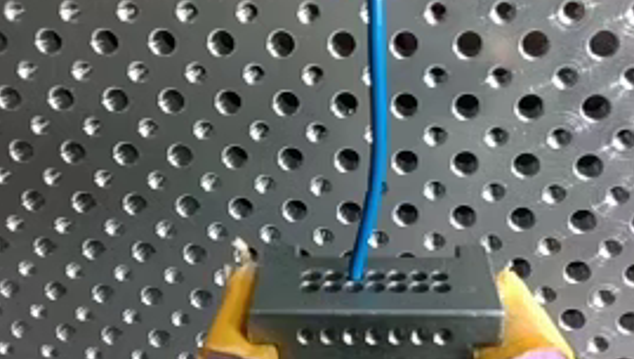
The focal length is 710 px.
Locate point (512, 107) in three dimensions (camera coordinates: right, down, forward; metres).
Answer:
(0.063, -0.023, 0.226)

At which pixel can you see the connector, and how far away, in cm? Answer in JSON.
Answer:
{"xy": [375, 298], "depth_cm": 11.7}

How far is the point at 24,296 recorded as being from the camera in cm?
29.7

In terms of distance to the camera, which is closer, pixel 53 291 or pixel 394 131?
pixel 394 131

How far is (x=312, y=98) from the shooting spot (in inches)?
9.37

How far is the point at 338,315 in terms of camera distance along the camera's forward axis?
4.52 inches

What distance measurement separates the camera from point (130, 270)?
0.285m

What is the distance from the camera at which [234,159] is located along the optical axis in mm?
257

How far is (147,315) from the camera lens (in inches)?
11.40

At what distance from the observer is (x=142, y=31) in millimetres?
240

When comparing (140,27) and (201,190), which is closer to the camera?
(140,27)

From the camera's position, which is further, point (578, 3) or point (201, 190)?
point (201, 190)

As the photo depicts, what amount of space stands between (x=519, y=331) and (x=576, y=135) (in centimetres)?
12.5

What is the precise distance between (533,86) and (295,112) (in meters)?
0.079

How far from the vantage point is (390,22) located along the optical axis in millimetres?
223

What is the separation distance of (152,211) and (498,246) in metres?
0.128

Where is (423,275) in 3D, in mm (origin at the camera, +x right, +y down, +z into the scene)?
(18, 16, 121)

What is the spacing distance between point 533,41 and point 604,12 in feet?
0.072
